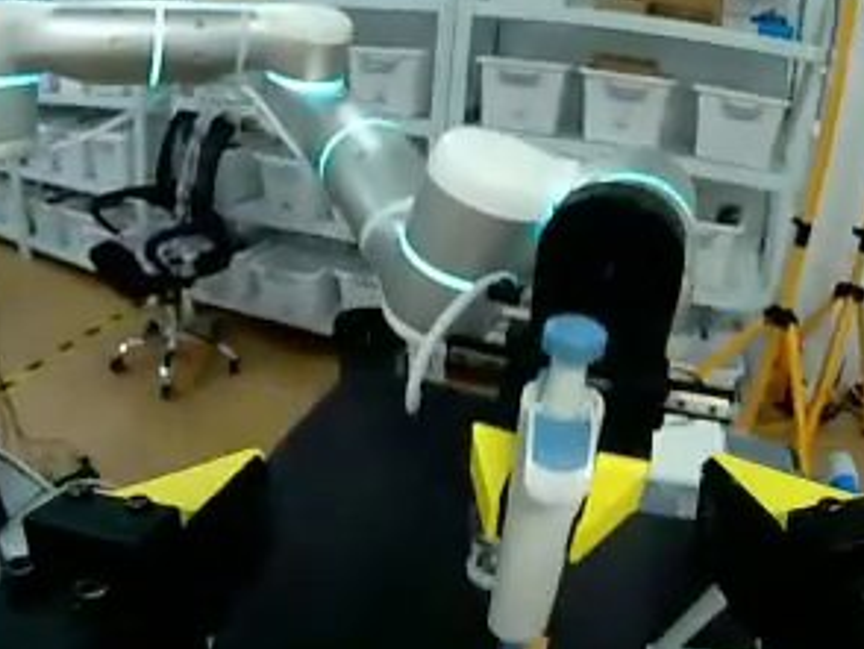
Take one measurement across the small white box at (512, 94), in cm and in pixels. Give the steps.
True size ≈ 24.9 cm
Edge pixels: (482, 91), (561, 100)
Apparent size = √((561 - 482)² + (100 - 91)²) = 80 px
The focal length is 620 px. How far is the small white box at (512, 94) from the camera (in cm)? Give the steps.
Distance from the camera = focal length · true size / apparent size = 620 · 24.9 / 80 = 193.0 cm
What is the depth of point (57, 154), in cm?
257.1
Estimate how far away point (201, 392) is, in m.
2.019
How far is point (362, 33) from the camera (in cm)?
240.5
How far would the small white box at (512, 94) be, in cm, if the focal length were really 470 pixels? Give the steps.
Distance from the camera = focal length · true size / apparent size = 470 · 24.9 / 80 = 146.3 cm
